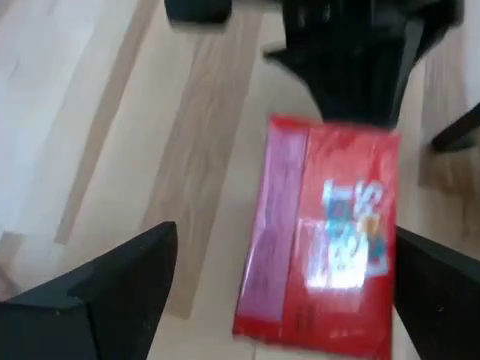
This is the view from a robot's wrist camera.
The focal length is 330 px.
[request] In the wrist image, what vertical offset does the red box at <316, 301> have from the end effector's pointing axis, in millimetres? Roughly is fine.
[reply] 2 millimeters down
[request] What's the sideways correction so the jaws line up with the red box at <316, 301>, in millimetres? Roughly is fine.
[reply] 8 millimeters right
